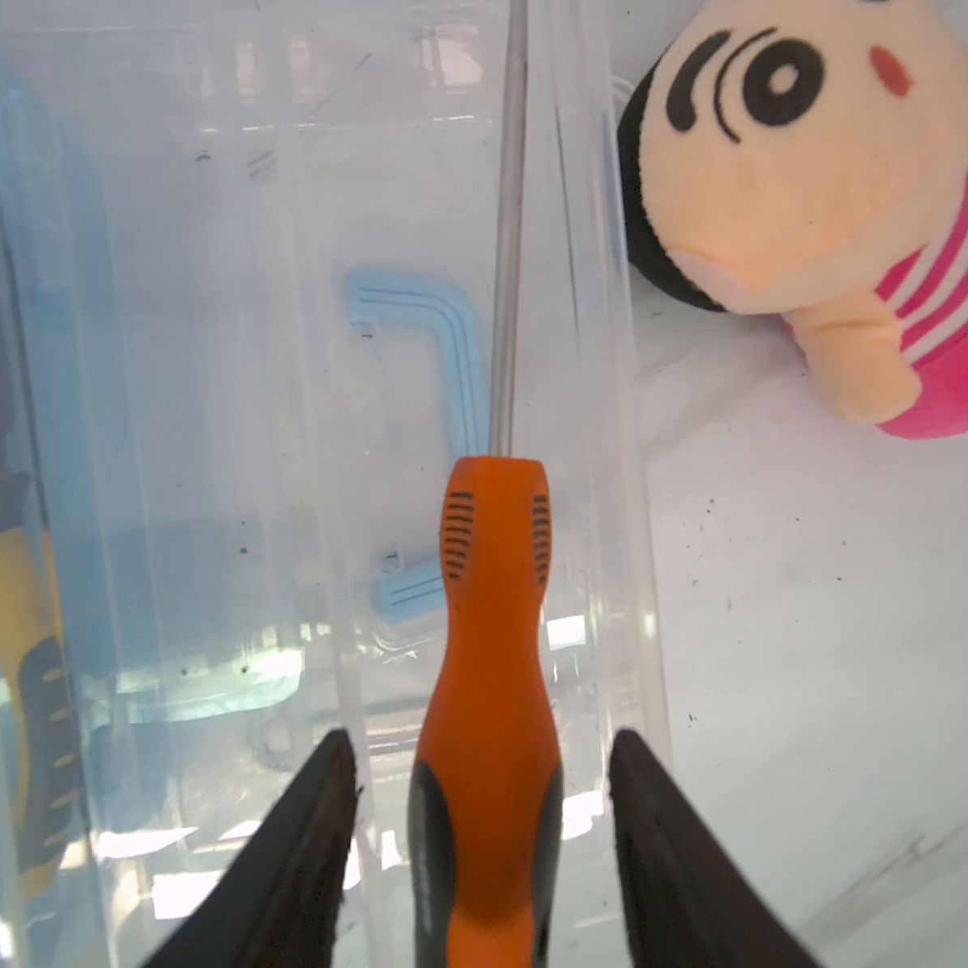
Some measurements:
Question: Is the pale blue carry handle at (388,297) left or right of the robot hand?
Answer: Left

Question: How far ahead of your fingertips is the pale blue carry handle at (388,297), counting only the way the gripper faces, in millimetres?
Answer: 167 millimetres

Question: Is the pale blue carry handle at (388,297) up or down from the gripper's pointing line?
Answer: Up

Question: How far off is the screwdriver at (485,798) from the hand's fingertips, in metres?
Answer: 0.007 metres

